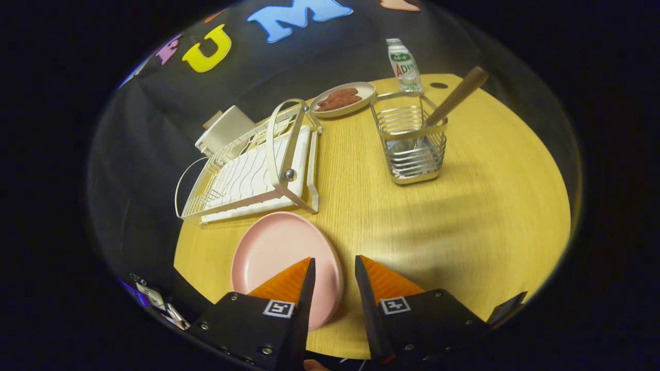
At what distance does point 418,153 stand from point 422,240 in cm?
11.2

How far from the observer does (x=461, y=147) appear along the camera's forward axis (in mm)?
198

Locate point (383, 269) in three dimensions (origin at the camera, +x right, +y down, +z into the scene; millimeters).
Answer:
(37, 68, 113)

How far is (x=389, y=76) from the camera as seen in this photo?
18.08 inches

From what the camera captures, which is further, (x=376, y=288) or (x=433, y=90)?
(x=433, y=90)

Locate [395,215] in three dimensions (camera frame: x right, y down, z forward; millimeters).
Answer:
(71, 32, 187)

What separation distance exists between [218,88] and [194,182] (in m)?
0.630

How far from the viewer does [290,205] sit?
0.258 m

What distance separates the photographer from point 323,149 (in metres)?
0.339

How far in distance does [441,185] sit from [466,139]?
0.123 metres

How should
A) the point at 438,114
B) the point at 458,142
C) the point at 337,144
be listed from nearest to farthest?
the point at 438,114
the point at 458,142
the point at 337,144

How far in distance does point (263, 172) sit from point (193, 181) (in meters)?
0.783

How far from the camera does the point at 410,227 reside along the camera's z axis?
0.171m

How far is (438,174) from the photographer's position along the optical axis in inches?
7.57

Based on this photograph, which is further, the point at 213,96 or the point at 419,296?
the point at 213,96

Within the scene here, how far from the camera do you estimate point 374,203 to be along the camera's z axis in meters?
0.210

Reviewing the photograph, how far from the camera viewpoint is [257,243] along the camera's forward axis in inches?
9.48

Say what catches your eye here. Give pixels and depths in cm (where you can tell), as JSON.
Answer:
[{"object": "small bottle", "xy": [403, 64]}, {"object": "wire basket", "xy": [412, 149]}, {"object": "spoon", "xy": [454, 100], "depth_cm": 10.1}, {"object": "round wooden table", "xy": [490, 206]}, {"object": "pink plate", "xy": [281, 247], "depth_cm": 22.0}, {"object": "dish rack", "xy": [257, 170], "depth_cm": 37.5}]
